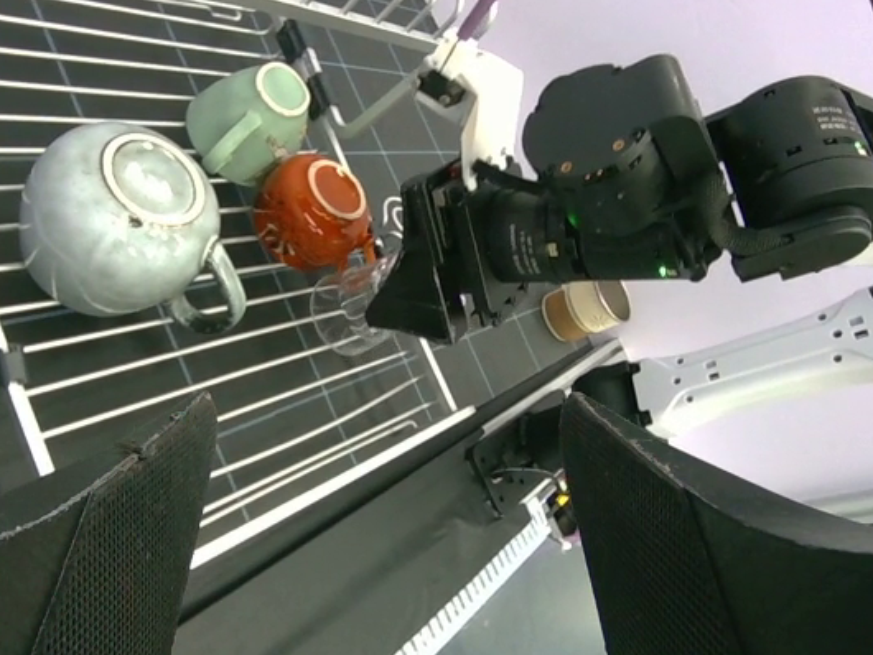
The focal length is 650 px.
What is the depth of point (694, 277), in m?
0.316
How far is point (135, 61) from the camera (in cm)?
50.7
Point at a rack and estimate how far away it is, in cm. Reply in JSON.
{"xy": [7, 45], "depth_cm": 43.6}
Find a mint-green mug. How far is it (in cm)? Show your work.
Pixel: (247, 119)
Edge pixels: (231, 76), (273, 165)
Size in pixels = √((273 - 231)² + (165 - 76)²) = 98 px
Real size ≈ 6.5 cm
Distance from the camera = focal length × real size / size in pixels = 650 × 6.5 / 98 = 43.1 cm
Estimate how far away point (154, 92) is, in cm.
50.8
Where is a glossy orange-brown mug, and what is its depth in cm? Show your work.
Pixel: (310, 208)
Edge pixels: (307, 153), (317, 269)
Size in pixels = √((317 - 307)² + (269 - 153)²) = 116 px
Real size ≈ 8.2 cm
Distance from the camera = focal length × real size / size in pixels = 650 × 8.2 / 116 = 45.9 cm
